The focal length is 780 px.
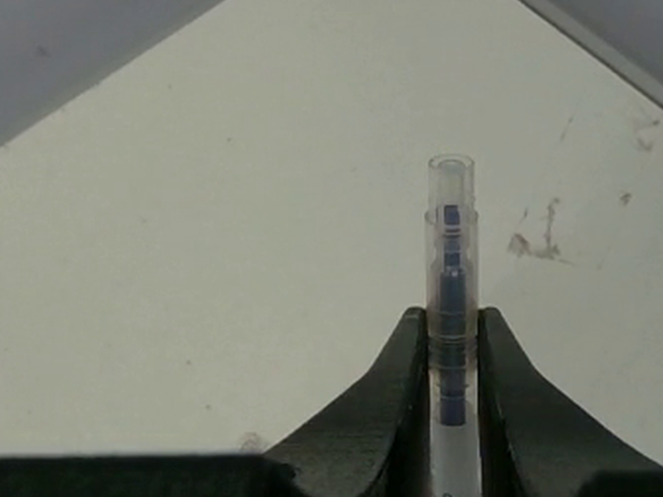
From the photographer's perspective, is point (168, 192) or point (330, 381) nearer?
point (330, 381)

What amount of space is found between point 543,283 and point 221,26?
0.257 metres

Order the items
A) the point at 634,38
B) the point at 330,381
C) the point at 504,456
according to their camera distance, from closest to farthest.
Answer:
the point at 504,456
the point at 330,381
the point at 634,38

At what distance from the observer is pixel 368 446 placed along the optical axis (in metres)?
0.086

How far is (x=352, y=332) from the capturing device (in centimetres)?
35.8

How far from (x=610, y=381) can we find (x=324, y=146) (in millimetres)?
190

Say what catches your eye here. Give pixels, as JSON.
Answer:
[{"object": "pen", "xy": [448, 249]}]

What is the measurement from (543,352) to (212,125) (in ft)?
0.733

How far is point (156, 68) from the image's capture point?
47.4cm

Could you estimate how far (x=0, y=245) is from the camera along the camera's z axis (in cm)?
44.0

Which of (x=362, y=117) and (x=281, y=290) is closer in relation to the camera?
(x=281, y=290)

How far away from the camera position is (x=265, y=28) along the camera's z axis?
467mm

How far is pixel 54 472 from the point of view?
3.8 centimetres

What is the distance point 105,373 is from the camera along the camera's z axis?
1.261 feet

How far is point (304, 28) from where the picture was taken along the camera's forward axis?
458mm

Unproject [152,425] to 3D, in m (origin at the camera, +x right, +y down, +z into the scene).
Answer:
(-0.078, 0.078, 0.365)

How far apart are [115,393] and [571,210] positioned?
22.7 cm

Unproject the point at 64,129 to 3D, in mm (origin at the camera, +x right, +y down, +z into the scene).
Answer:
(-150, -69, 470)
